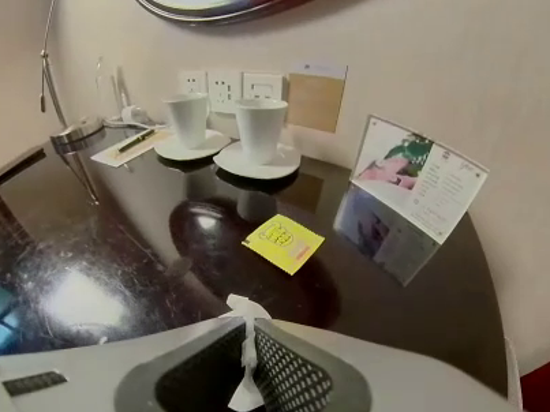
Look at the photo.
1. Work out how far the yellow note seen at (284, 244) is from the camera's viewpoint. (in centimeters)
21.3 centimeters
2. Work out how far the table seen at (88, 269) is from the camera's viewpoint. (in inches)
7.1 inches
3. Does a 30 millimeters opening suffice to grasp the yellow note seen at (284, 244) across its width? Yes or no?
no
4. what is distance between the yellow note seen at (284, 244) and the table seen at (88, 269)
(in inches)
8.3 inches
